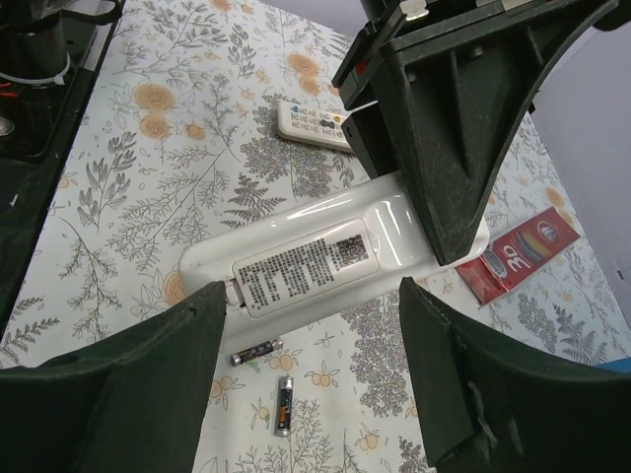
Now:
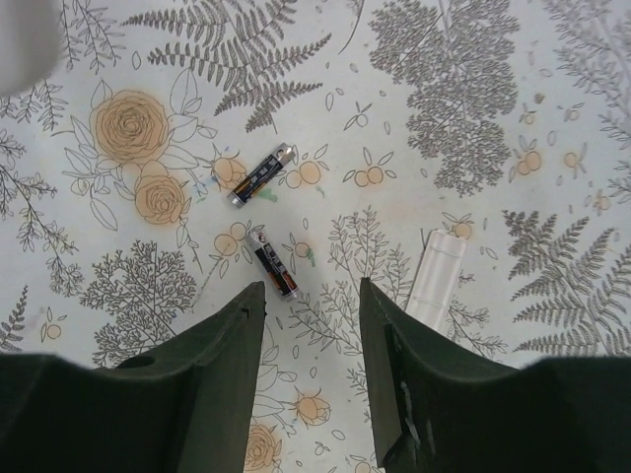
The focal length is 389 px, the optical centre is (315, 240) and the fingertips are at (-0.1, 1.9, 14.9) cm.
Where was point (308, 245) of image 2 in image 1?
[268, 411]
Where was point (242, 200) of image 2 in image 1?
[241, 361]
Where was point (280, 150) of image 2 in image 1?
[275, 340]
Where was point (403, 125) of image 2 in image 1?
[349, 356]
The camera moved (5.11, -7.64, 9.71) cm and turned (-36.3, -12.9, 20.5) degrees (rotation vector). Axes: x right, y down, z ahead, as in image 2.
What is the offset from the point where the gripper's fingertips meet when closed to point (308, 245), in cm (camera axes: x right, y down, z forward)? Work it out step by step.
Same point in image 1: (268, 411)
Lens distortion: small
With the camera's turn undone = (268, 411) rotated by (36.3, 12.9, -20.5) degrees = (373, 147)
Disparity in y = 147 − 245 = -98 px
Pixels from centre = 147 − 240 = -93 px
Depth = (focal length × move down − pixels from centre × move ahead) / disparity = (389 × (-7.64) − (-93) × 9.71) / (-98) = (-2971.96 − (-903.03)) / (-98) = -2068.93 / (-98) = 21.1 cm
Right of the camera = (x − centre x) × depth / focal length = (308 − 315) × 21.1 / 389 = -0.4 cm
Down from the camera = (y − centre y) × depth / focal length = (245 − 240) × 21.1 / 389 = 0.3 cm
Offset = (right, down, depth) − fingertips = (-0.4, 0.3, 21.1) − (-0.1, 1.9, 14.9) = (-0.3, -1.6, 6.2) cm
If I closed now, would that point be between the fingertips? no
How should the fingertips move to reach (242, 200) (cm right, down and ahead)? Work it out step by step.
Same point in image 1: (241, 361)
Lens distortion: small
With the camera's turn undone = (241, 361) rotated by (36.3, 12.9, -20.5) degrees = (332, 113)
Disparity in x = 332 − 242 = 90 px
Pixels from centre = 332 − 315 = 17 px
Depth = (focal length × move right − pixels from centre × move ahead) / disparity = (389 × 5.11 − 17 × 9.71) / 90 = (1987.79 − 165.07) / 90 = 1822.72 / 90 = 20.3 cm
Right of the camera = (x − centre x) × depth / focal length = (242 − 315) × 20.3 / 389 = -3.8 cm
Down from the camera = (y − centre y) × depth / focal length = (200 − 240) × 20.3 / 389 = -2.1 cm
Offset = (right, down, depth) − fingertips = (-3.8, -2.1, 20.3) − (-0.1, 1.9, 14.9) = (-3.7, -4.0, 5.4) cm
If I closed now, would that point be between the fingertips? no
